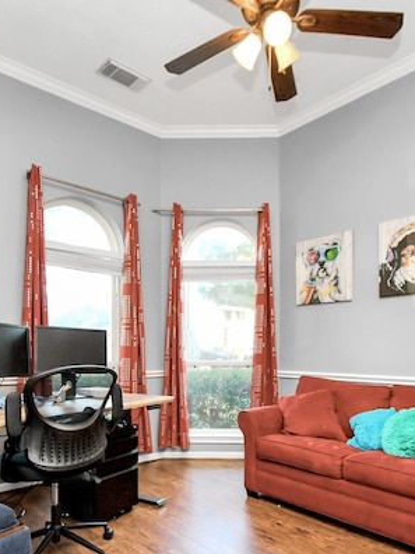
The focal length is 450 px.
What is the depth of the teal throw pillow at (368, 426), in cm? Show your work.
Opposite edges: (348, 445), (395, 409)
True size ≈ 39.0 cm
Apparent size = √((395 − 348)² + (445 − 409)²) = 59 px
Distance = focal length × true size / apparent size = 450 × 39.0 / 59 = 297.5 cm
